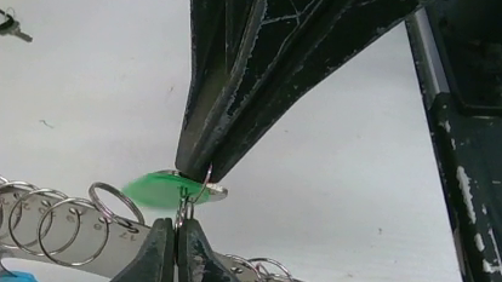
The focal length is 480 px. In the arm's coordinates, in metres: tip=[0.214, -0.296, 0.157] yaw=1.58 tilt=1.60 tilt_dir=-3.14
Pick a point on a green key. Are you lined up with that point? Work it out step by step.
Green key: pixel (159, 186)
Spot straight below the gripper: (176, 228)
Offset right in the picture ≈ -0.003 m
Offset up in the picture ≈ 0.007 m
Picture right, in the arm's axes = (cos(yaw), sin(yaw)) = (cos(1.58), sin(1.58)) = (-0.009, 1.000)
Picture up, in the arm's axes = (-sin(yaw), cos(yaw)) = (-1.000, -0.009)
Move = offset right × picture right + offset up × picture up = -0.003 × (-0.009, 1.000) + 0.007 × (-1.000, -0.009) = (-0.007, -0.003) m
Target = tip + move = (0.214, -0.296) + (-0.007, -0.003) = (0.207, -0.299) m
Distance to move = √((-0.007)² + (-0.003)²) = 0.008 m
Lined up (within 0.02 m)? 0.008 < 0.02, so yes
